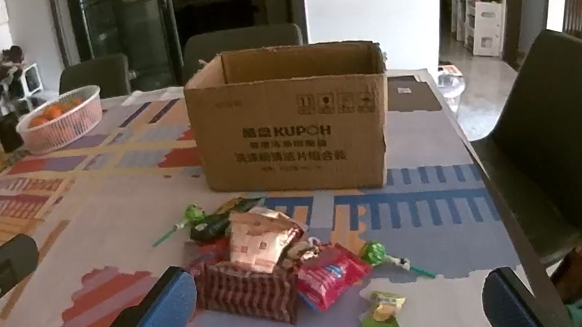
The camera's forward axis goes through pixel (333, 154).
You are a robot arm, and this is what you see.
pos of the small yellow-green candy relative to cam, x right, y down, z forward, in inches (1.4, 4.7, 10.6)
